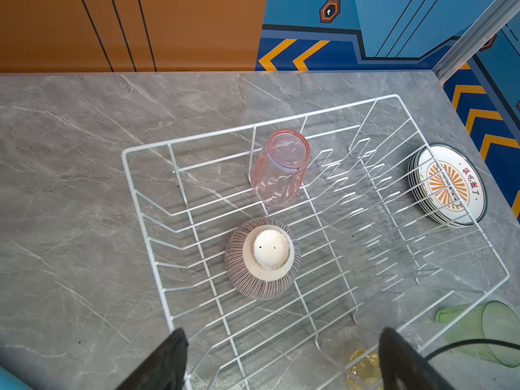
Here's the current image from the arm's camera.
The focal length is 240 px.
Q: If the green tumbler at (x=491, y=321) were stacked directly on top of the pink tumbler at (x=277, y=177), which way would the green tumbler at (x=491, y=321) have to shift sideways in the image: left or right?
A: Left.
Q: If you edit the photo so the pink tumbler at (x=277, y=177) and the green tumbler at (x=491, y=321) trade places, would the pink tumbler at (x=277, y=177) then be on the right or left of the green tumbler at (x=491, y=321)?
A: Right.
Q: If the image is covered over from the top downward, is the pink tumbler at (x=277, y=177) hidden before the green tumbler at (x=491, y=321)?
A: Yes.
